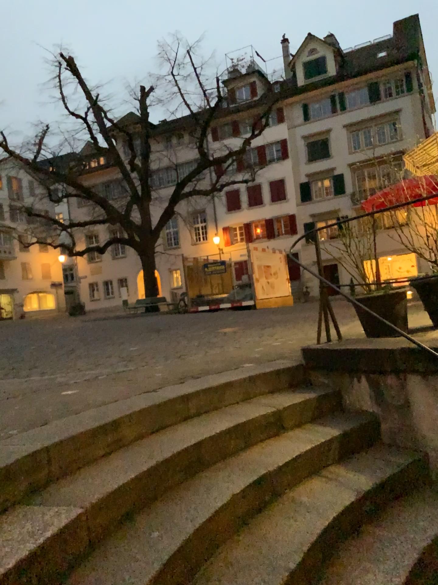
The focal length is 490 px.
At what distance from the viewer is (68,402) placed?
298cm

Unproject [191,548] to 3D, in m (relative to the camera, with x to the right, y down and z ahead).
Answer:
(-0.10, 0.99, 1.83)

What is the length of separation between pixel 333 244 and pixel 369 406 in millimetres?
1579

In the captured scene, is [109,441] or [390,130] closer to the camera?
[109,441]

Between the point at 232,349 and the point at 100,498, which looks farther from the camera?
the point at 232,349

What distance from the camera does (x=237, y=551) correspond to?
1.97m

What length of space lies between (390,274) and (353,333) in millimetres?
574

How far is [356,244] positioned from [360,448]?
1708 millimetres

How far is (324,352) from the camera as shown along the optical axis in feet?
11.0

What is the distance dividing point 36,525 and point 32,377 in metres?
2.85

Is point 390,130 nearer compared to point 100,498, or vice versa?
point 100,498

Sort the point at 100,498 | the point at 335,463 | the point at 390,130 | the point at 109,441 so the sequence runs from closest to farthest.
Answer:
the point at 100,498, the point at 109,441, the point at 335,463, the point at 390,130

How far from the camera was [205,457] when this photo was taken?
2.53m

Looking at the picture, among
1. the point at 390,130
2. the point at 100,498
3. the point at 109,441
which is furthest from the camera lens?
the point at 390,130

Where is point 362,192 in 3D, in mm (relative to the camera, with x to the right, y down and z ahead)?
(1219, -791, 4102)

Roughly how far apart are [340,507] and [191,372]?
178 cm

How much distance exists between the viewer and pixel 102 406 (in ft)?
9.00

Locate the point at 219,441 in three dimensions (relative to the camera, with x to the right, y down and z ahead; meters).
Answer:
(0.01, 0.84, 2.63)

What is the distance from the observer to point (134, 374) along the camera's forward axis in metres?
3.89

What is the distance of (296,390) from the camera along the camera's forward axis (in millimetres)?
3475

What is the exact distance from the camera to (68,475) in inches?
81.9

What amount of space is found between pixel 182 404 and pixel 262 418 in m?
0.49

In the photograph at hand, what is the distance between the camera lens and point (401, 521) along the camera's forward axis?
96.8 inches
